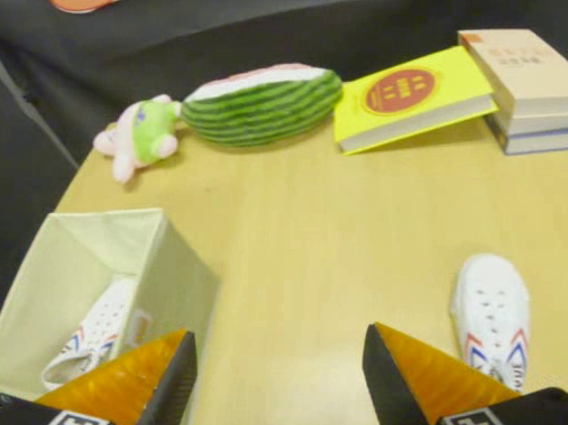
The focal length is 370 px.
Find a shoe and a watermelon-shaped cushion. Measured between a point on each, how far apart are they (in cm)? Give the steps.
Shoe: pixel (487, 299), depth: about 31.6 cm
Watermelon-shaped cushion: pixel (258, 105), depth: about 57.7 cm
Difference across the image: about 37.8 cm
Depth difference = 57.7 - 31.6 = 26.1 cm
Distance = sqrt(difference across the image^2 + depth difference^2) = sqrt(37.8^2 + 26.1^2) = 45.9 cm
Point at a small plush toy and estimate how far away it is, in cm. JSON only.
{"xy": [138, 139], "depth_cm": 65.6}
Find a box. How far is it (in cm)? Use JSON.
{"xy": [89, 246], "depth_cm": 45.5}
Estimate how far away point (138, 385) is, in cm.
9.9
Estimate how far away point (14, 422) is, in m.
0.056
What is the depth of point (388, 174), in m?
0.545
